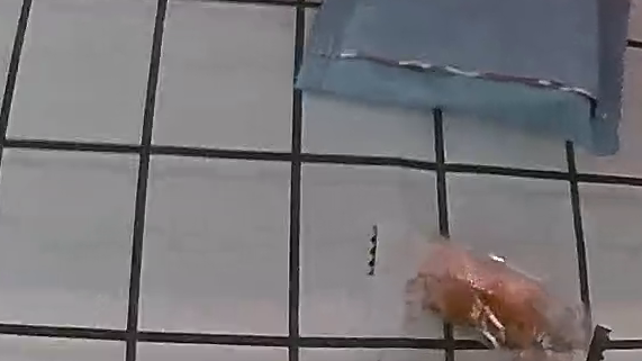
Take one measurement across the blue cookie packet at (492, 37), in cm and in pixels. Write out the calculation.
Real span ≈ 8.2 cm
Edge pixels: (325, 1), (622, 65)
Span in pixels = √((622 − 325)² + (65 − 1)²) = 304 px
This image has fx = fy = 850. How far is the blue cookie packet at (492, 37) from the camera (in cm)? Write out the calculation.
Distance from the camera = focal length × real span / span in pixels = 850 × 8.2 / 304 = 22.9 cm
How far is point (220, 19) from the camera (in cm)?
22.0
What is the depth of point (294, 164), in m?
0.21
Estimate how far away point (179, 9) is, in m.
0.22
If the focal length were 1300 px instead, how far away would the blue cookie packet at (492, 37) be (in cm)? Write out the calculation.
Distance from the camera = focal length × real span / span in pixels = 1300 × 8.2 / 304 = 35.1 cm
